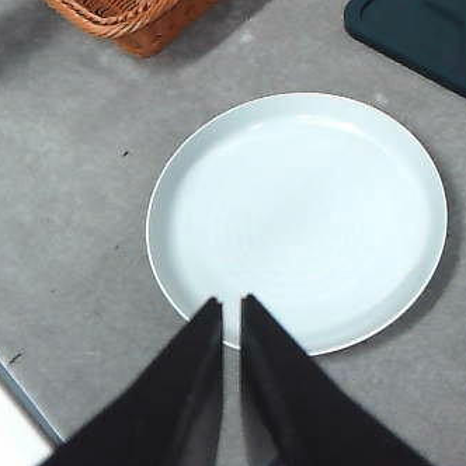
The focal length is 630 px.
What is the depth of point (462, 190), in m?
0.396
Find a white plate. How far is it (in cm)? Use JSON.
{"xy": [303, 202], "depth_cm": 41.0}
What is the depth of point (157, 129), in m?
0.475
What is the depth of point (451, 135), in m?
0.420
